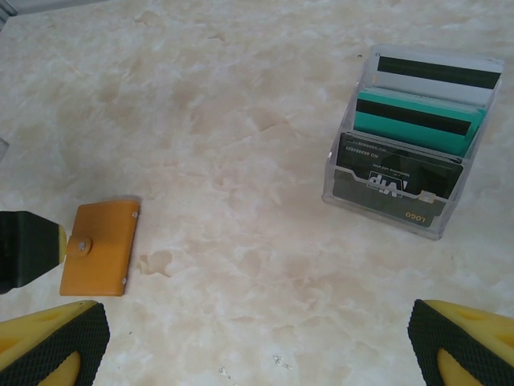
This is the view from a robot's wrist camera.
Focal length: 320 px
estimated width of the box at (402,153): 10 cm
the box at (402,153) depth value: 24 cm
